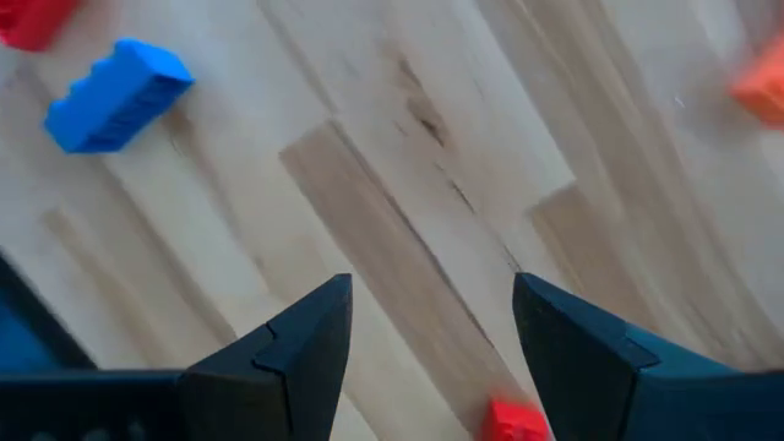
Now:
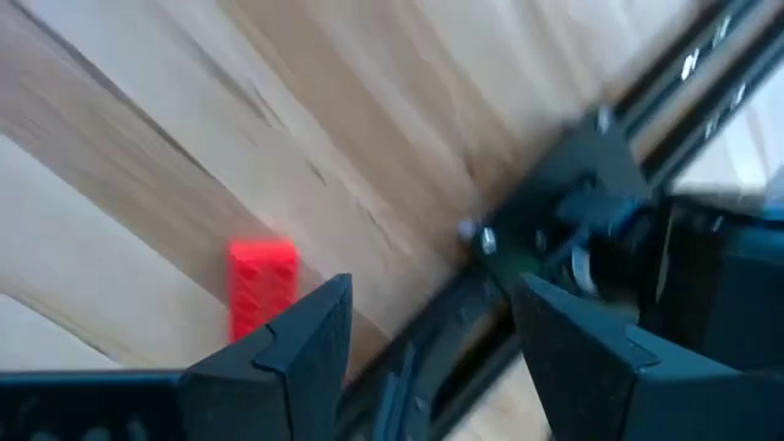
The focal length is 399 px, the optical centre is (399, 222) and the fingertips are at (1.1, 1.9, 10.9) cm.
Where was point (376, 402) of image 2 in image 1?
out of view
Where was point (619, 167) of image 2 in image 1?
out of view
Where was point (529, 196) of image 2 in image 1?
out of view
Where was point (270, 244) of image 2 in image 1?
[525, 410]
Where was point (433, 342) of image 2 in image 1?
out of view
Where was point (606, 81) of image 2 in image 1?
out of view
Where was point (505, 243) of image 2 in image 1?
out of view
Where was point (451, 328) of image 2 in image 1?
out of view
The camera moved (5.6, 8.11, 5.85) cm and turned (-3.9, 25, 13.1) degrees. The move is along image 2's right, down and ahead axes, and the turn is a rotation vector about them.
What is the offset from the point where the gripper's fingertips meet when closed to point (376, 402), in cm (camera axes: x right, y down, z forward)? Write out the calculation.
In image 1: out of view, so can't triangulate
Depth by eye ≈ 24.4 cm
Right of the camera = (x - centre x) × depth / focal length = (376 - 399) × 24.4 / 399 = -1.4 cm
Down from the camera = (y - centre y) × depth / focal length = (402 - 222) × 24.4 / 399 = 11.0 cm
Offset = (right, down, depth) - fingertips = (-1.4, 11.0, 24.4) - (1.1, 1.9, 10.9) = (-2.5, 9.1, 13.5) cm
Would closing now pinch that exact spot? no
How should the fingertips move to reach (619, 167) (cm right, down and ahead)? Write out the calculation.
In image 1: out of view, so can't triangulate
Depth by eye ≈ 25.9 cm
Right of the camera = (x - centre x) × depth / focal length = (619 - 399) × 25.9 / 399 = 14.3 cm
Down from the camera = (y - centre y) × depth / focal length = (167 - 222) × 25.9 / 399 = -3.6 cm
Offset = (right, down, depth) - fingertips = (14.3, -3.6, 25.9) - (1.1, 1.9, 10.9) = (13.2, -5.5, 15.0) cm
Would closing now pinch that exact spot? no
